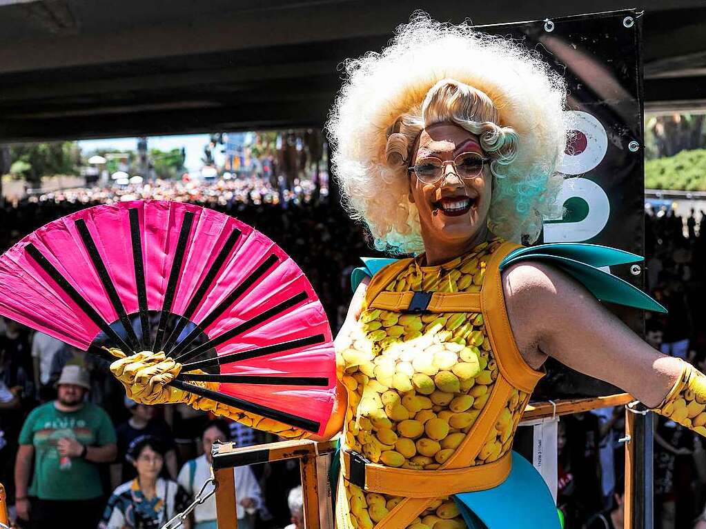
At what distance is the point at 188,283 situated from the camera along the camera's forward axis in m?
2.01

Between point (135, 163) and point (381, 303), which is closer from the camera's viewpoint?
point (381, 303)

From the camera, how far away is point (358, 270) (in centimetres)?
233

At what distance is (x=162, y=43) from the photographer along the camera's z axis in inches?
317

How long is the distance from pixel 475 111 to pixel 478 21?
518 centimetres

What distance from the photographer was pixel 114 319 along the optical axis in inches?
76.0

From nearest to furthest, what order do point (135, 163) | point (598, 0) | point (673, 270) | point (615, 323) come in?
point (615, 323), point (598, 0), point (673, 270), point (135, 163)

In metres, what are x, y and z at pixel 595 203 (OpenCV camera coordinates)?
(0.85, -0.21, 2.59)

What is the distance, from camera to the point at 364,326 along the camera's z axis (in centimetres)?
202

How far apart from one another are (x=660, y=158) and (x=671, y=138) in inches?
96.4

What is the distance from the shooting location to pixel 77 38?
8345mm

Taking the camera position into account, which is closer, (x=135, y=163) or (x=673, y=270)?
(x=673, y=270)

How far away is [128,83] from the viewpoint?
11166 millimetres

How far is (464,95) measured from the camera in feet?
6.35

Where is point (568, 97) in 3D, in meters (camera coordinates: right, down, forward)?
(0.74, -0.58, 2.56)

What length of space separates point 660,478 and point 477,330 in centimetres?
350

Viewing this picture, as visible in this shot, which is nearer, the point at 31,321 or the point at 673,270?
the point at 31,321

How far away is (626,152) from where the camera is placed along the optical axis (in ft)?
8.39

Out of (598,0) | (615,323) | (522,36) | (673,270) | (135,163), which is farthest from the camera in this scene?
(135,163)

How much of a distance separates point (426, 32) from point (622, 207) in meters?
0.97

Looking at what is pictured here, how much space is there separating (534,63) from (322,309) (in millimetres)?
992

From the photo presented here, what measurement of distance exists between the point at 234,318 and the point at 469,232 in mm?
672

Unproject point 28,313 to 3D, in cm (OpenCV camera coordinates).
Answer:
(-82, 12, 188)
